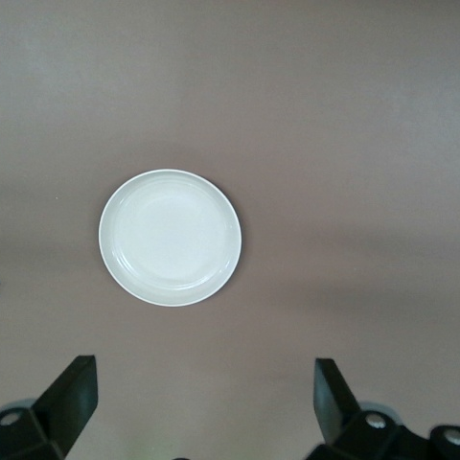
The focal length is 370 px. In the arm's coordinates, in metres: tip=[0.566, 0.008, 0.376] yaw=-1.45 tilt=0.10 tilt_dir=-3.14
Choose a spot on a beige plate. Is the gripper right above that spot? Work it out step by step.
Beige plate: at (169, 237)
Where the gripper would land: (226, 217)
Gap right in the picture ~ -0.083 m
Gap up in the picture ~ -0.029 m
Picture right, in the arm's axes = (cos(yaw), sin(yaw)) = (cos(-1.45), sin(-1.45)) = (0.121, -0.993)
Picture up, in the arm's axes = (-sin(yaw), cos(yaw)) = (0.993, 0.121)
Move = gap right * picture right + gap up * picture up = -0.083 * (0.121, -0.993) + (-0.029) * (0.993, 0.121) = (-0.039, 0.079) m
Target = tip + move = (0.566, 0.008) + (-0.039, 0.079) = (0.527, 0.087) m
Length of the move = sqrt((-0.039)**2 + 0.079**2) = 0.088 m
Lined up (within 0.02 m)? 0.088 >= 0.02, so no
